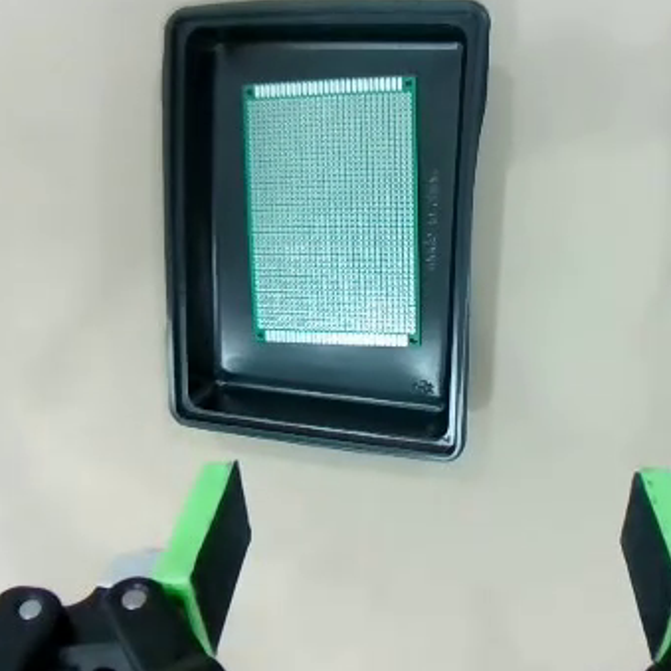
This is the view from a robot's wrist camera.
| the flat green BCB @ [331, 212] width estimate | 7.9 centimetres |
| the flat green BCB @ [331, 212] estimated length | 11.9 centimetres |
